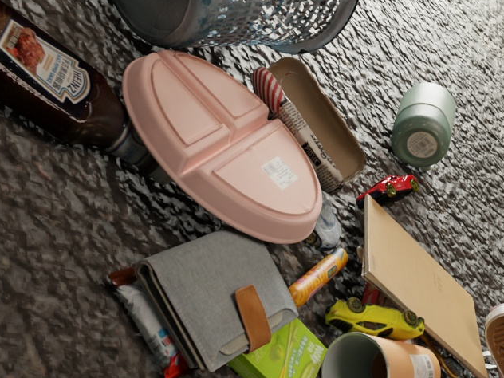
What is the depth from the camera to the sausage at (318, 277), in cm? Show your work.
Edges: (292, 298), (347, 252)
Actual span parallel to the image plane ≈ 7.3 cm
Span in pixels = sqrt((347 - 292)^2 + (298 - 252)^2) = 72 px
Focal length ≈ 730 px
Distance from the camera = focal length * actual span / span in pixels = 730 * 7.3 / 72 = 74.0 cm
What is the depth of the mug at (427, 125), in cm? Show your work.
Edges: (422, 82), (422, 168)
Actual span parallel to the image plane ≈ 12.3 cm
Span in pixels = 168 - 82 = 86 px
Distance from the camera = focal length * actual span / span in pixels = 730 * 12.3 / 86 = 104.4 cm
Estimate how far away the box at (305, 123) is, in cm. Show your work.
Edges: (271, 65), (351, 180)
Actual span parallel to the image plane ≈ 15.8 cm
Span in pixels = sqrt((351 - 271)^2 + (180 - 65)^2) = 140 px
Distance from the camera = focal length * actual span / span in pixels = 730 * 15.8 / 140 = 82.4 cm
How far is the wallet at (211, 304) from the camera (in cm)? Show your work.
Edges: (189, 241), (250, 350)
Actual span parallel to the image plane ≈ 10.4 cm
Span in pixels = sqrt((250 - 189)^2 + (350 - 241)^2) = 125 px
Distance from the camera = focal length * actual span / span in pixels = 730 * 10.4 / 125 = 60.7 cm
